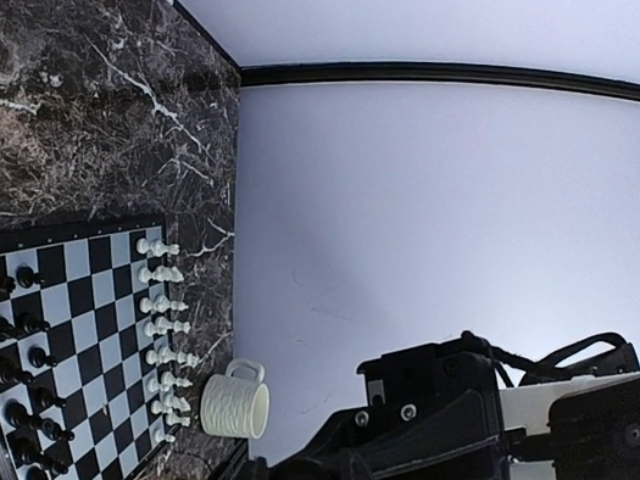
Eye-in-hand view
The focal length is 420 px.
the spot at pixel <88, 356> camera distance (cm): 31.9
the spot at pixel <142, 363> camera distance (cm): 40.6
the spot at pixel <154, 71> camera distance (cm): 43.9
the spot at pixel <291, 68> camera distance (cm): 76.6
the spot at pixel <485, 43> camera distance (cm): 62.2
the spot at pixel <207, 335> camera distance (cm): 61.6
